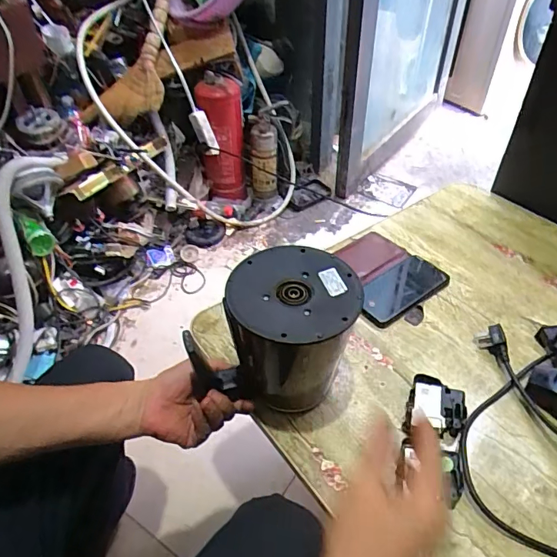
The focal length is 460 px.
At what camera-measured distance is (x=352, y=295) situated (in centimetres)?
49.1

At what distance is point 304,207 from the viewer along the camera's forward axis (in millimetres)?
1660

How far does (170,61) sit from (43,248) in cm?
69.4

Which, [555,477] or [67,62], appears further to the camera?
[67,62]

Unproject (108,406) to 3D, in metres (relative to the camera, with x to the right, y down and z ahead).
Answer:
(-0.190, 0.143, 0.515)

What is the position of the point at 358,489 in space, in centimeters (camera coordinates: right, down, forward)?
(6.1, 16.1, 35.1)

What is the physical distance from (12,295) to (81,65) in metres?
0.710

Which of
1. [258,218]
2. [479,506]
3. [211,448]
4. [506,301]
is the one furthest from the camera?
[258,218]

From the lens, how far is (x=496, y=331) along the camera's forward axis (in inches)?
24.71

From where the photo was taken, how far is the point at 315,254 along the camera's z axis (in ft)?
1.769

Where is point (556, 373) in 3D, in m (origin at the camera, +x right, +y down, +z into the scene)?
(0.355, 0.121, 0.588)

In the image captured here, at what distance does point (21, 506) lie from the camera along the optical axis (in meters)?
0.531

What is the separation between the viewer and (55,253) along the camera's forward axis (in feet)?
4.465

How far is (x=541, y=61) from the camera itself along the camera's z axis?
0.748 metres

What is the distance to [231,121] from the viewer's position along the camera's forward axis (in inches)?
59.01

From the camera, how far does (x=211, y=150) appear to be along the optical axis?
148.7 centimetres

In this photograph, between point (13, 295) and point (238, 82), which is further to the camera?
point (238, 82)

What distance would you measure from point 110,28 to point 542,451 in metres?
1.632

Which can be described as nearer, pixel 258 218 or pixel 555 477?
pixel 555 477

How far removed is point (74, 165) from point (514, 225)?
1150mm

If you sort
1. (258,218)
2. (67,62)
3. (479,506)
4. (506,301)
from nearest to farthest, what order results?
(479,506) < (506,301) < (67,62) < (258,218)

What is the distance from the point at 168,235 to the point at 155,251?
0.125 metres

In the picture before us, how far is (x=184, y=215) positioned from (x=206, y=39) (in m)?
0.569
